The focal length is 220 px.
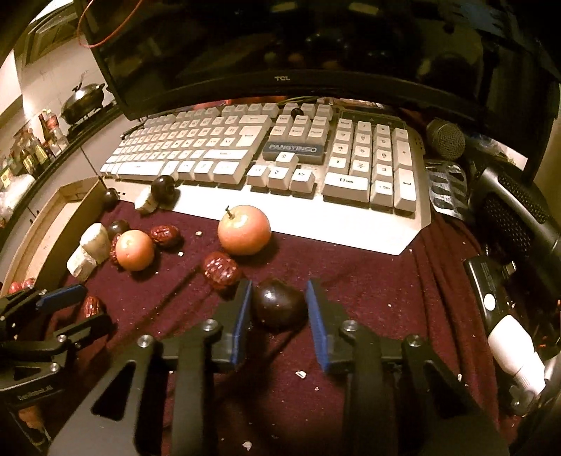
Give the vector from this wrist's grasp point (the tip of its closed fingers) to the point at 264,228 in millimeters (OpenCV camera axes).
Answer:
(-10, -38, 7)

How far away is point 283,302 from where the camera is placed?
106 millimetres

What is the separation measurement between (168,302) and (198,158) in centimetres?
14.0

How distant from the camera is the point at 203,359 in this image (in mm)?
61

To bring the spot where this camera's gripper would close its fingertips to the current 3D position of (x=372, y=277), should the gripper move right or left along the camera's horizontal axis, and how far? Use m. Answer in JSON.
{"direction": "right", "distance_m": 0.059}

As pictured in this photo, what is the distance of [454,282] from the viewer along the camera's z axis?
0.104 meters

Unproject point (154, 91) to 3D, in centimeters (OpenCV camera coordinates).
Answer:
(-20.8, -23.7, 26.3)

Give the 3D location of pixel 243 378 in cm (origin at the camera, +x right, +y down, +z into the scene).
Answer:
(-1.9, 8.0, 9.7)

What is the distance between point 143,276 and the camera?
14.8cm

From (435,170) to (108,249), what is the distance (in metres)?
0.335

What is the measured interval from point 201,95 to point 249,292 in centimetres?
29.2

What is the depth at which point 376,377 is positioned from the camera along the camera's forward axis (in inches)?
1.97

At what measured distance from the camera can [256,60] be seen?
0.196 meters

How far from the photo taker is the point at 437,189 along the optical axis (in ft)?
0.506

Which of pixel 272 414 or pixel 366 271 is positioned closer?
pixel 272 414

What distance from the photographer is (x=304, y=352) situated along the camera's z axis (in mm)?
103

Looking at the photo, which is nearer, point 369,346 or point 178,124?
point 369,346

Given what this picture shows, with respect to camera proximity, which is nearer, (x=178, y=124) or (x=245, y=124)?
(x=245, y=124)

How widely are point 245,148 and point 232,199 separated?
0.171ft

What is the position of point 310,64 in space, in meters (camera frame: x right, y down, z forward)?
(0.036, -0.185, 0.183)

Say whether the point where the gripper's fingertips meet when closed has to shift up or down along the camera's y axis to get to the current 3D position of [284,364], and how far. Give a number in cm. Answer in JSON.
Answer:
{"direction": "down", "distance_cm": 3.4}

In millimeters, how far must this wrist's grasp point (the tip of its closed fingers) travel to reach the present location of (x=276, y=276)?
11

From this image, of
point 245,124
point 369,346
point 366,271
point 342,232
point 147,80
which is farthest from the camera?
point 147,80

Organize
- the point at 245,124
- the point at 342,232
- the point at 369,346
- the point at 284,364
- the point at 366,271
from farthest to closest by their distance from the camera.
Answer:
the point at 245,124 → the point at 342,232 → the point at 366,271 → the point at 284,364 → the point at 369,346

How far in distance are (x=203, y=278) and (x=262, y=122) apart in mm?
162

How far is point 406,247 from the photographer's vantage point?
0.133 meters

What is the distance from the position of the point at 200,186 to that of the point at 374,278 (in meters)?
0.172
